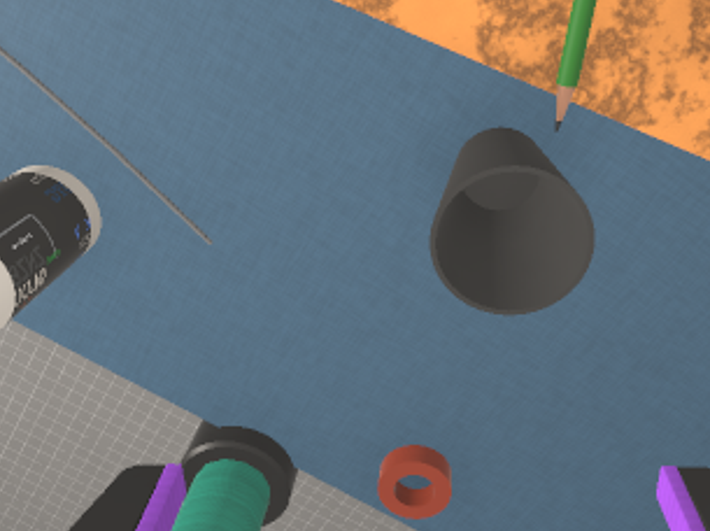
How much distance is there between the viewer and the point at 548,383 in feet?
1.691

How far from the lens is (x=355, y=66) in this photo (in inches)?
17.01

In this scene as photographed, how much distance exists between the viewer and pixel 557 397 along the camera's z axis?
520 mm

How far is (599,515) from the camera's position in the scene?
22.23 inches

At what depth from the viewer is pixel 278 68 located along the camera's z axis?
0.439m

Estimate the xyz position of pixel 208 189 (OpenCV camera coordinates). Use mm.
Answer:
(-97, -51, 482)

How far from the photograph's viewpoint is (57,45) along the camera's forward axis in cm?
45.2

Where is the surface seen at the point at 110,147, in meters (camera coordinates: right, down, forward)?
(-0.158, -0.077, 0.474)

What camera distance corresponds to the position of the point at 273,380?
545mm

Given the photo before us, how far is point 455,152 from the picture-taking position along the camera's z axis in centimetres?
44.8

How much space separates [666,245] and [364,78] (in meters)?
0.226
